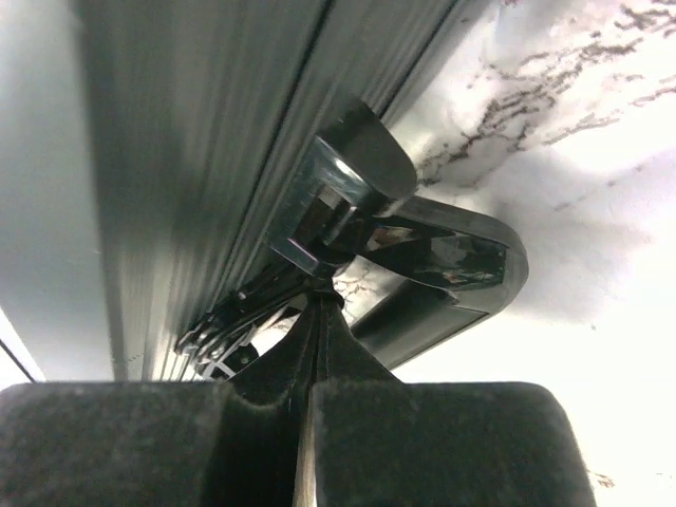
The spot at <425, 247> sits 11.1 centimeters from the camera.
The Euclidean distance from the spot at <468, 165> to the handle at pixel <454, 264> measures 2.7 centimeters.
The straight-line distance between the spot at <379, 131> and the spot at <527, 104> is 3.5 centimeters.
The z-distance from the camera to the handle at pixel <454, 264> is 11.1 centimeters.
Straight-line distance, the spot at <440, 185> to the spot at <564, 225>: 3.5 centimeters.
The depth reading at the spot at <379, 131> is 10.6 centimeters.
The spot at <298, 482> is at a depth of 6.7 centimeters.
